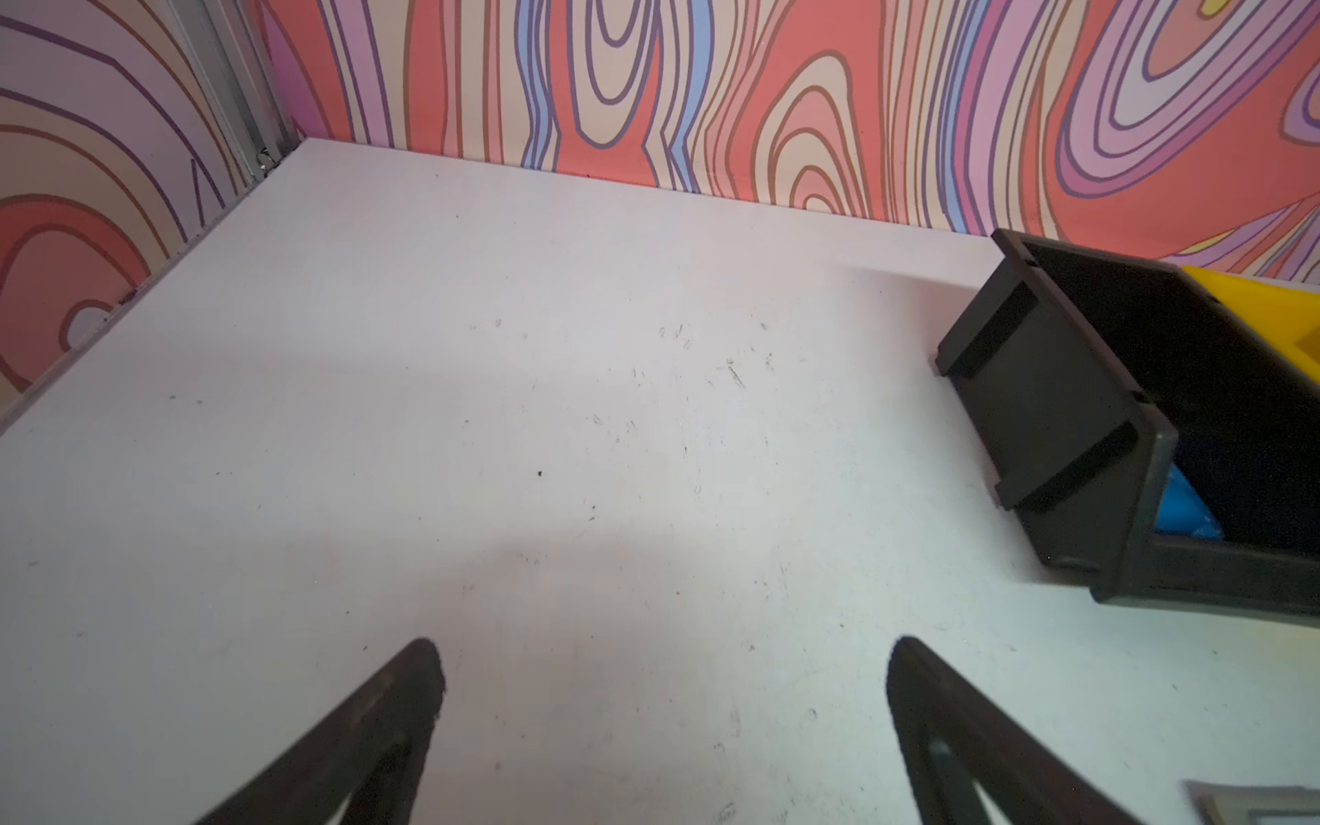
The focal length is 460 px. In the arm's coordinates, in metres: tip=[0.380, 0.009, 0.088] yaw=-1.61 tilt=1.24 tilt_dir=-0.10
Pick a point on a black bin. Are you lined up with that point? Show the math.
Black bin: pixel (1111, 376)
Spot straight below the gripper: (619, 751)
Offset right in the picture ≈ 0.185 m
Offset up in the picture ≈ 0.107 m
Picture right, in the arm's axes = (cos(yaw), sin(yaw)) = (cos(-1.61), sin(-1.61)) = (-0.039, -0.999)
Picture up, in the arm's axes = (-sin(yaw), cos(yaw)) = (0.999, -0.039)
Move = offset right × picture right + offset up × picture up = 0.185 × (-0.039, -0.999) + 0.107 × (0.999, -0.039) = (0.100, -0.189) m
New position = tip + move = (0.380, 0.009) + (0.100, -0.189) = (0.480, -0.180) m
Length of the move = √(0.100² + (-0.189)²) = 0.214 m
Lined up (within 0.02 m)? 0.214 ≥ 0.02, so no
